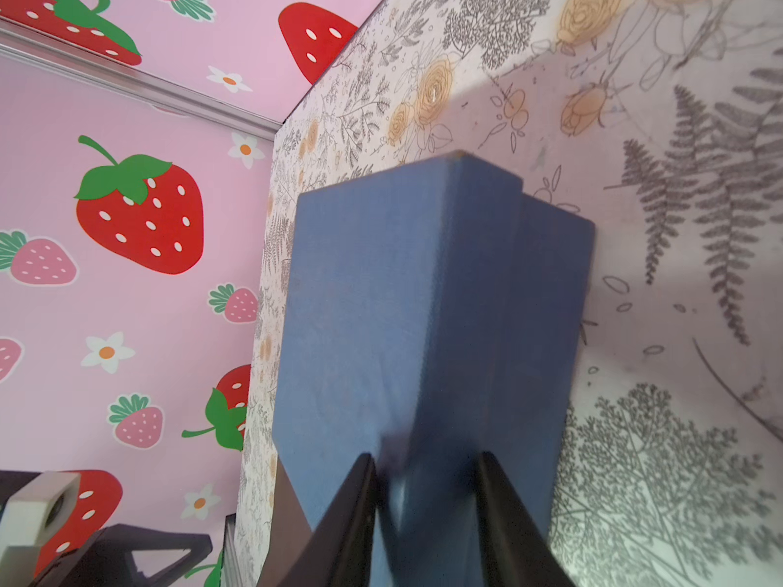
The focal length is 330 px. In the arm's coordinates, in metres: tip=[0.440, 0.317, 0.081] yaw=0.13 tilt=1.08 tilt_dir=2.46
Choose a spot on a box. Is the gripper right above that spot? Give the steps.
Box: at (395, 304)
Where the gripper would land: (424, 473)
Offset right in the image ~ 0.004 m
Offset up in the image ~ 0.045 m
Image right, in the arm's axes = (cos(yaw), sin(yaw)) = (cos(0.13), sin(0.13)) = (0.992, 0.130)
Image up, in the arm's axes = (-sin(yaw), cos(yaw)) = (-0.130, 0.992)
Move = offset right * image right + offset up * image up = 0.004 * (0.992, 0.130) + 0.045 * (-0.130, 0.992) = (-0.002, 0.045) m
Target = tip + move = (0.440, 0.317) + (-0.002, 0.045) = (0.438, 0.362) m
Length of the move = sqrt((-0.002)**2 + 0.045**2) = 0.045 m
Lined up (within 0.02 m)? 0.045 >= 0.02, so no
